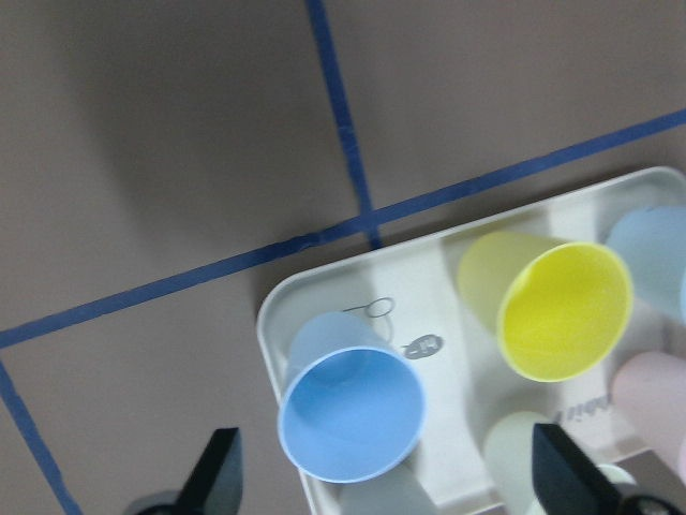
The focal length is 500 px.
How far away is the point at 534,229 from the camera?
334 mm

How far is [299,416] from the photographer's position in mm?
275

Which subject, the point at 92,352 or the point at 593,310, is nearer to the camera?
the point at 593,310

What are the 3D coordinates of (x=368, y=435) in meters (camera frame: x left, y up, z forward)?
(-0.012, -0.097, 0.276)

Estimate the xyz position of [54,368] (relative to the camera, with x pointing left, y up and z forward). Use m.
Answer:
(0.185, -0.069, 0.315)

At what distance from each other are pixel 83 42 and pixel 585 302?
12.65 inches

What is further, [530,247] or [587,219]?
[587,219]

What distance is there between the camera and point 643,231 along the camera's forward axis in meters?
0.316

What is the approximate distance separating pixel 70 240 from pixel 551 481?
11.42 inches

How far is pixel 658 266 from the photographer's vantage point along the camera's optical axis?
29.9cm

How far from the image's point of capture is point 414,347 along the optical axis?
13.29 inches

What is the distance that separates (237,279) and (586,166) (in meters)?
0.247

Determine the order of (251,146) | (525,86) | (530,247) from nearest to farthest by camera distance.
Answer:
(530,247), (251,146), (525,86)

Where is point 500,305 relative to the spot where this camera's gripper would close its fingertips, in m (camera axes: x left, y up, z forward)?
(-0.070, 0.033, 0.107)

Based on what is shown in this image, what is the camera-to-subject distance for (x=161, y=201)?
1.008 ft

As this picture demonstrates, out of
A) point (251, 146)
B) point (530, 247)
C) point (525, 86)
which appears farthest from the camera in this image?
point (525, 86)

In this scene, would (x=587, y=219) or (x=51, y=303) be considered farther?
(x=587, y=219)

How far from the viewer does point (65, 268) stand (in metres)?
0.307

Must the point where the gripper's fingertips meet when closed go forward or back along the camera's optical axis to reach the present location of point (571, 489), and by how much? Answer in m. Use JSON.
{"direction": "back", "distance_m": 0.040}

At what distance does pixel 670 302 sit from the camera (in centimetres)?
29.4

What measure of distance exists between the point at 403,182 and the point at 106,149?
18.3cm

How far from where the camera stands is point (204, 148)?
303 mm

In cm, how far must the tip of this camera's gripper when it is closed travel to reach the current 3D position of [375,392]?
13.1

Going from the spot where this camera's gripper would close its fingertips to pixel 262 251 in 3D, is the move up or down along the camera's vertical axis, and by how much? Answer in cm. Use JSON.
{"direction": "up", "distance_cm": 6.3}

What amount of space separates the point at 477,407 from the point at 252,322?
6.79 inches

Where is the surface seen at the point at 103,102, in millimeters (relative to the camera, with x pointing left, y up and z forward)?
(139, 90, 285)

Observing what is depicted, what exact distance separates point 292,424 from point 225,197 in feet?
0.472
